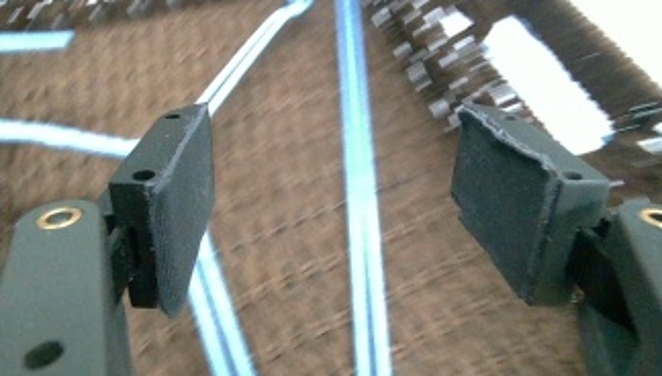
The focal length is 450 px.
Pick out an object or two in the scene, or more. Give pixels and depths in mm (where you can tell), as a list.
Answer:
- basket floor (282, 260): 222 mm
- hangers (354, 135)

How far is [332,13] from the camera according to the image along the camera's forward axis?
31.1cm

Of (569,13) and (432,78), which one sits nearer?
(569,13)

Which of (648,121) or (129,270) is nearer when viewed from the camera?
(129,270)

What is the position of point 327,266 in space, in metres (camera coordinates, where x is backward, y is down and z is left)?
(-0.226, 0.040, 0.002)

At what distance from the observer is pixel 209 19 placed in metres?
0.285

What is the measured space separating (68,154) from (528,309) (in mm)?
252

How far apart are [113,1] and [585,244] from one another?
0.970ft

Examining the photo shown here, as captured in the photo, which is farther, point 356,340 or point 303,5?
point 303,5

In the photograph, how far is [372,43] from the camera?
304 millimetres

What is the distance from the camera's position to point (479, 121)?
0.106 m

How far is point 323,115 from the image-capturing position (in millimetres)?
268

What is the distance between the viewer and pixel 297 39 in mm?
293

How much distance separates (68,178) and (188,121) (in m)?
0.155

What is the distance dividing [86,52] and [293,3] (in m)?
0.134

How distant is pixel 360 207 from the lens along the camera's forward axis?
0.803 ft

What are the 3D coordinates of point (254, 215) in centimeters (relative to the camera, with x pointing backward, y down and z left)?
(-22.9, 1.4, 4.0)

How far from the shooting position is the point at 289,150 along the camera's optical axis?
9.92 inches
